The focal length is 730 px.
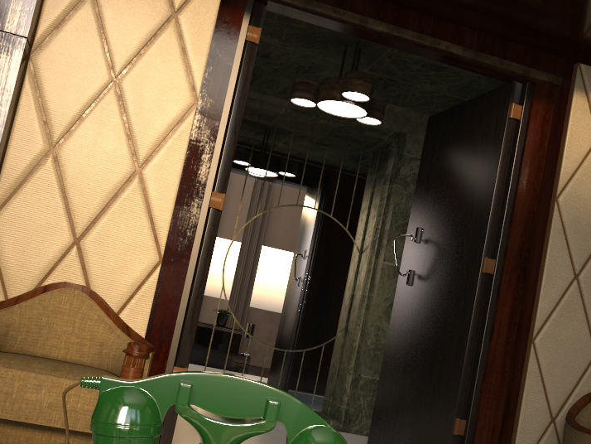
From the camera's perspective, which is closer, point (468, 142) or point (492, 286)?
point (492, 286)

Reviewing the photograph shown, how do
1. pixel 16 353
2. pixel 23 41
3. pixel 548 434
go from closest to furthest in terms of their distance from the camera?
pixel 16 353
pixel 23 41
pixel 548 434

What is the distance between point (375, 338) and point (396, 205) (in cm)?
82

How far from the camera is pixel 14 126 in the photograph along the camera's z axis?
8.26 feet

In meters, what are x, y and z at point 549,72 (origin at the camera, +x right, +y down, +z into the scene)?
(1.10, -0.65, 3.20)

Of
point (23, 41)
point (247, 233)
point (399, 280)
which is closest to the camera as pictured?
point (23, 41)

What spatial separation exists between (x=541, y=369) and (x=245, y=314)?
2105 mm

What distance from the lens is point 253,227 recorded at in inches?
183

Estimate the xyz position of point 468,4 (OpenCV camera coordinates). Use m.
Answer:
(0.68, -0.85, 2.92)

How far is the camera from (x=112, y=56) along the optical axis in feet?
8.59

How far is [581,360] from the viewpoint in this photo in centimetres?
296

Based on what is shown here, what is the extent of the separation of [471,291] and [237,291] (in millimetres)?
1850

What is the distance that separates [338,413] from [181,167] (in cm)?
241

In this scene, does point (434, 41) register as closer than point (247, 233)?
Yes

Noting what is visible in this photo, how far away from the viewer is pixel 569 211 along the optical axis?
301cm

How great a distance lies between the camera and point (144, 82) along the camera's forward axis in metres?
2.64

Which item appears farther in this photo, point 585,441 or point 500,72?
point 500,72

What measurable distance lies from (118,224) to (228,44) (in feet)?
2.74

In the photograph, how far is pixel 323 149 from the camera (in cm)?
480

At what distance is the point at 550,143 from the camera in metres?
3.15

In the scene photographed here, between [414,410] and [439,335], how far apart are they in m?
0.37

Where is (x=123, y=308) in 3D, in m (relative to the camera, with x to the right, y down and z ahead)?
(-0.60, 0.30, 2.56)

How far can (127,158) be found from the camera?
2.60m
